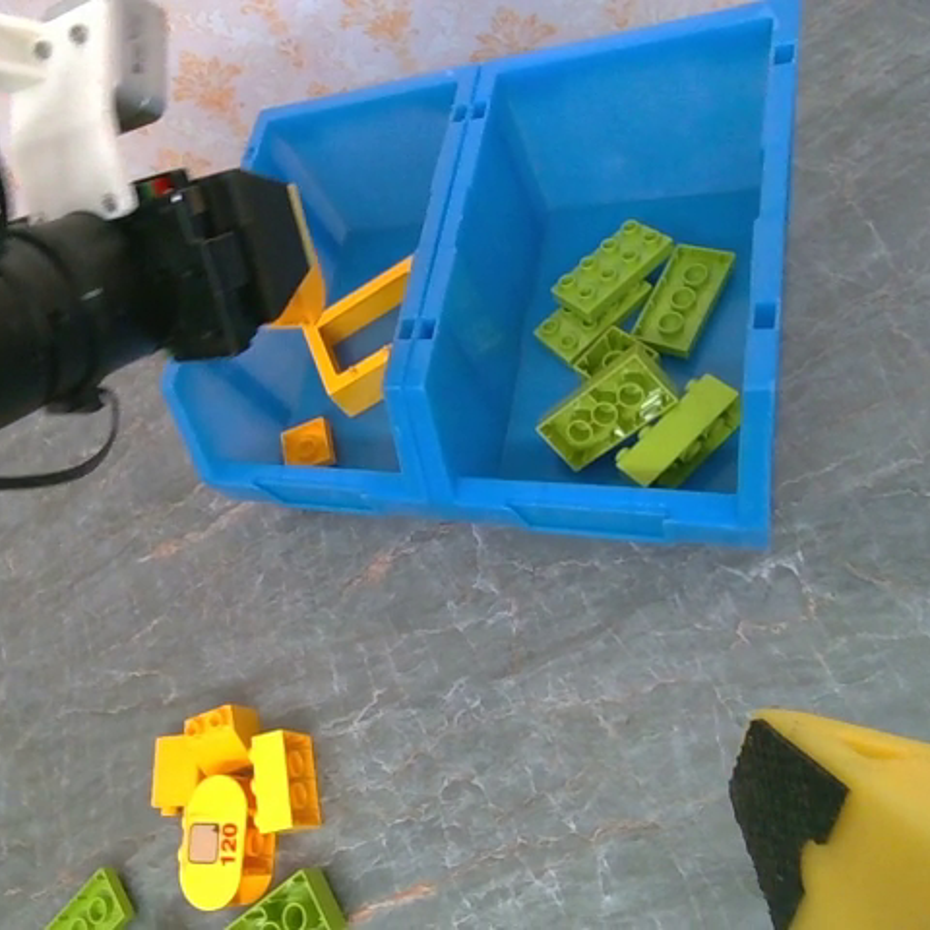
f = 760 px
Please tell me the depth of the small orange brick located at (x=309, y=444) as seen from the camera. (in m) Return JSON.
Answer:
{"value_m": 0.48}
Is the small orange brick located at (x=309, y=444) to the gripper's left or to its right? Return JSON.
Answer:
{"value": "left"}
